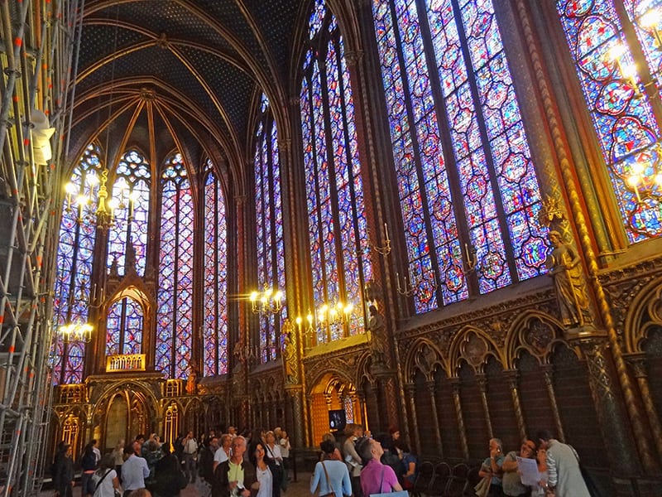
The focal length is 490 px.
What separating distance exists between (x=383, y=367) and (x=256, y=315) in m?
9.86

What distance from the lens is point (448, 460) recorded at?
32.2 feet

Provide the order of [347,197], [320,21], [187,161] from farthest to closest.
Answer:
[187,161], [320,21], [347,197]

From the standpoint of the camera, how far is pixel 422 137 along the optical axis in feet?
38.7

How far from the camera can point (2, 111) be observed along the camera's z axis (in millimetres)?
3855

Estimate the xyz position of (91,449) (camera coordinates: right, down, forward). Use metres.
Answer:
(-5.00, 4.19, 10.17)

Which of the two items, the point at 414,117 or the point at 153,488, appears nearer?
the point at 153,488

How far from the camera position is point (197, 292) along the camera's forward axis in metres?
23.9

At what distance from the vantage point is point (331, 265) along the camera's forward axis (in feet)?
49.7

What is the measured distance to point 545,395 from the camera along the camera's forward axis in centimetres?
818

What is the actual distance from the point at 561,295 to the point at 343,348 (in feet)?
23.4

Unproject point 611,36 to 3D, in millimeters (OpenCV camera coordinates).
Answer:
(4679, -3535, 8109)

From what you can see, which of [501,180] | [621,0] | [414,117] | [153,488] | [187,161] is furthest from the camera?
[187,161]

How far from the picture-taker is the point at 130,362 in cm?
2062

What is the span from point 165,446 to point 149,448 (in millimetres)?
1928

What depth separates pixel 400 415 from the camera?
11.0 m

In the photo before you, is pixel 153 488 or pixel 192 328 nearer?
pixel 153 488

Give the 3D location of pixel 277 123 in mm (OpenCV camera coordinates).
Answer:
(-2035, -4779, 18562)

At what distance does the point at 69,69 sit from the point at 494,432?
1075cm

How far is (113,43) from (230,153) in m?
6.44

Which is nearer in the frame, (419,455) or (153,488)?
(153,488)

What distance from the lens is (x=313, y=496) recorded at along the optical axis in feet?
33.9

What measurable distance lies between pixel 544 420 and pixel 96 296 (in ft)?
65.6
